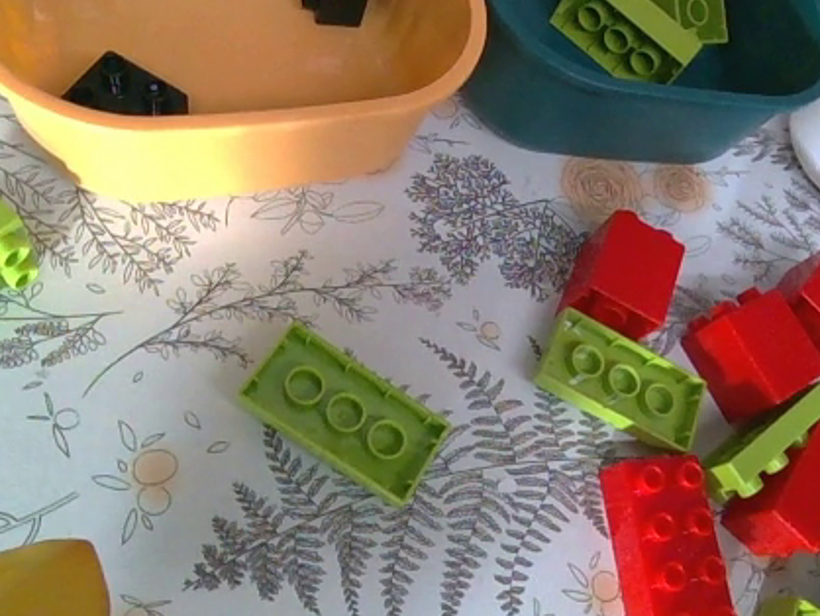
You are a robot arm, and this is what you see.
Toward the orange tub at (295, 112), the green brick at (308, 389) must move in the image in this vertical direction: up.
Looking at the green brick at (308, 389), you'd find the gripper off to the right in this shot.
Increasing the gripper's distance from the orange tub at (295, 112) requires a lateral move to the right.
